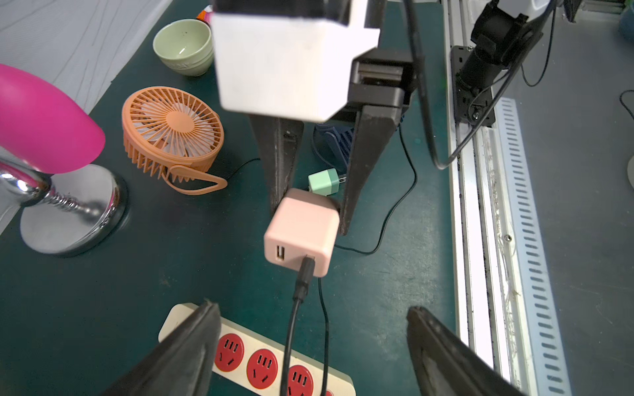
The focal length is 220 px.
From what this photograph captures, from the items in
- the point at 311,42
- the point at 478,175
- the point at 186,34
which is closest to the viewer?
the point at 311,42

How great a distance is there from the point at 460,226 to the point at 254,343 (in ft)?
1.11

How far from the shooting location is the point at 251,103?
7.0 centimetres

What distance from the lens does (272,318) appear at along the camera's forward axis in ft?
1.01

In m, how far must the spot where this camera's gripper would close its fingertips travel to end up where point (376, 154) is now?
0.08

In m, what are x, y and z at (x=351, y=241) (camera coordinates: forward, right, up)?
(0.345, 0.058, -0.071)

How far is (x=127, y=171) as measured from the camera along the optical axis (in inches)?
15.73

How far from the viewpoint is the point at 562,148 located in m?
0.40

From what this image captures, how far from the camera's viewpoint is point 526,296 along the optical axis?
311 millimetres

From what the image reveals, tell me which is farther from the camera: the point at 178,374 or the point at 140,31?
the point at 140,31

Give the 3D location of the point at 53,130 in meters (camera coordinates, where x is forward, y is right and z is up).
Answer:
(0.238, -0.280, 0.063)

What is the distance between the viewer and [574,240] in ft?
1.12

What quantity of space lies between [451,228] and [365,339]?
0.676 ft

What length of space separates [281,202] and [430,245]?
0.29m

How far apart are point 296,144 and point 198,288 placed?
282mm

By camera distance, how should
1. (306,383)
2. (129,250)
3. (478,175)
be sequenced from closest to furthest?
(306,383) < (129,250) < (478,175)

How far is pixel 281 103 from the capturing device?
0.07m

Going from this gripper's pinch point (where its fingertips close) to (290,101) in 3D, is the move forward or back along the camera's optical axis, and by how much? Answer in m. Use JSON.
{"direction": "back", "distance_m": 0.029}

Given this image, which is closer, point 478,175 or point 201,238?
point 201,238

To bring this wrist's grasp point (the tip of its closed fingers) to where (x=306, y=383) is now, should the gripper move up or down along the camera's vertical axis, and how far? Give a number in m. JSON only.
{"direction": "down", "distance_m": 0.154}

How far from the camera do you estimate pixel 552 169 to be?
38.6 centimetres

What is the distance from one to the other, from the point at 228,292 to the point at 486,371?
0.32m

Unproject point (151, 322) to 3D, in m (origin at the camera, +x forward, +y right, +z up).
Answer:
(0.308, -0.227, -0.169)

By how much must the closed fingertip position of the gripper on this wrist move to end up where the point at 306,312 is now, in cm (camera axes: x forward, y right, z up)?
(21.4, -1.0, -10.6)

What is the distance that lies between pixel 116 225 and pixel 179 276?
0.464 ft

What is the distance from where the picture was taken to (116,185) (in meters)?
0.37

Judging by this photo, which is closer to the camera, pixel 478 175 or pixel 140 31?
pixel 478 175
